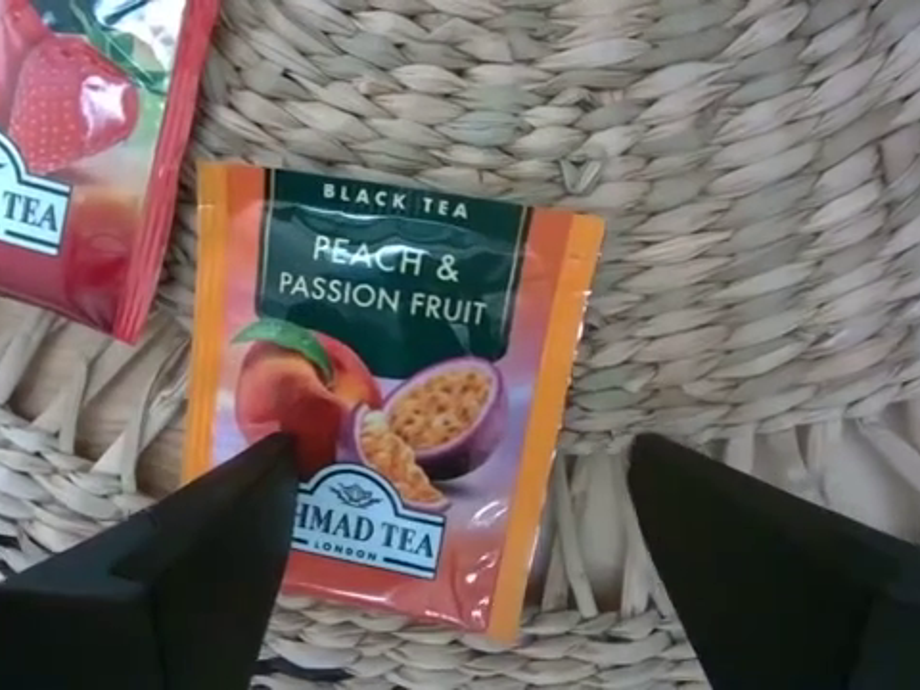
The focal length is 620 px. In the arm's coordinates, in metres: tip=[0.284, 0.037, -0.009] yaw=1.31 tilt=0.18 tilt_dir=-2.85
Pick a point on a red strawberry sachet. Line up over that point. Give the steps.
Red strawberry sachet: at (2, 133)
Where the gripper would land: (467, 454)
Offset right in the image ≈ -0.075 m
Offset up in the image ≈ 0.055 m
Image right, in the arm's axes = (cos(yaw), sin(yaw)) = (cos(1.31), sin(1.31)) = (0.258, 0.966)
Image up, in the arm's axes = (-sin(yaw), cos(yaw)) = (-0.966, 0.258)
Move = offset right × image right + offset up × image up = -0.075 × (0.258, 0.966) + 0.055 × (-0.966, 0.258) = (-0.072, -0.058) m
Goal = tip + move = (0.284, 0.037) + (-0.072, -0.058) = (0.212, -0.021) m
Length of the move = √((-0.072)² + (-0.058)²) = 0.092 m
Lined up to begin with (within 0.02 m)? 0.092 ≥ 0.02, so no
